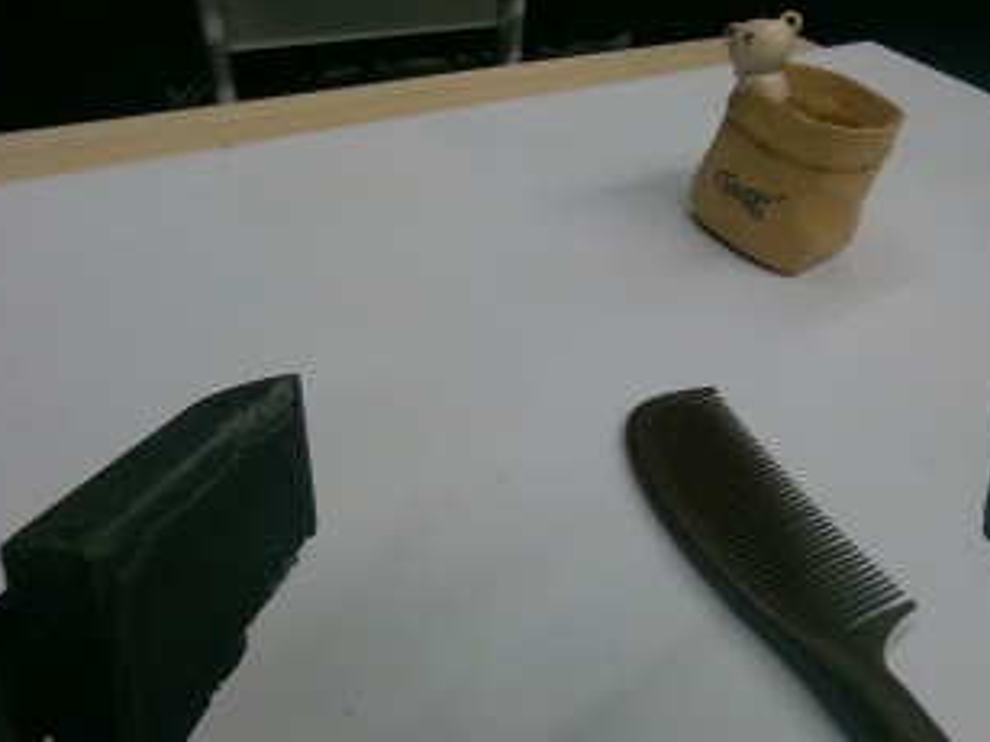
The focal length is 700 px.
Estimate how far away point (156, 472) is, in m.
0.06
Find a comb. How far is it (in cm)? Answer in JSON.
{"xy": [782, 556], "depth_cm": 22.0}
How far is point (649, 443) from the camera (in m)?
0.24
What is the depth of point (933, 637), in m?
0.21
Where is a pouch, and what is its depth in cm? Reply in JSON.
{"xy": [794, 169], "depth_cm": 31.1}
